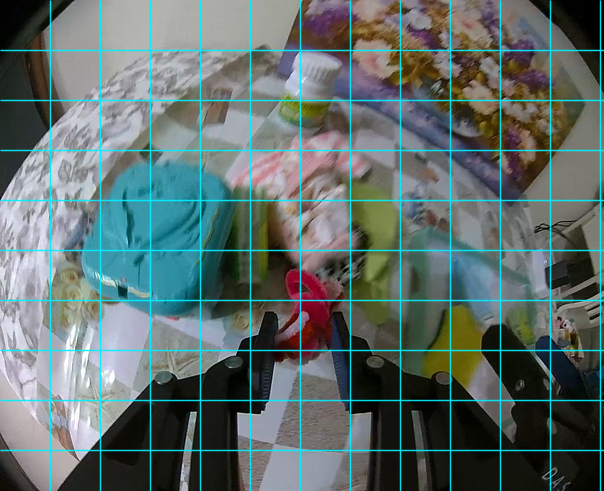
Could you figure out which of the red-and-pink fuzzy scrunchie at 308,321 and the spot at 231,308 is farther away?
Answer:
spot at 231,308
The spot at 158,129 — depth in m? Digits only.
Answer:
0.199
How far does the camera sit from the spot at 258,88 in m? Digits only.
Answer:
0.290
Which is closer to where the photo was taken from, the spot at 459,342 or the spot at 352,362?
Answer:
spot at 352,362
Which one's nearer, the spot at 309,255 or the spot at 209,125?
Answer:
spot at 309,255
